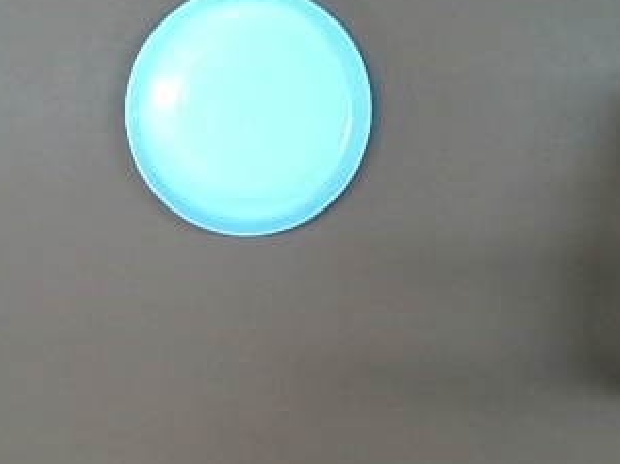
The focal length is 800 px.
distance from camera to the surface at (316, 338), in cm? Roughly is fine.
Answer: 64 cm.
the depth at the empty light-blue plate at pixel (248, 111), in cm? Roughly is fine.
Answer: 61 cm.
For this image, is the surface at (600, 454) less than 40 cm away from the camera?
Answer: No.
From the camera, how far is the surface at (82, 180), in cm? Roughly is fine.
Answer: 62 cm.
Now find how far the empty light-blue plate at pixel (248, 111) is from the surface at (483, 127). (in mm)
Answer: 180 mm.
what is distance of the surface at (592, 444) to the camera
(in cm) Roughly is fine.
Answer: 66 cm.
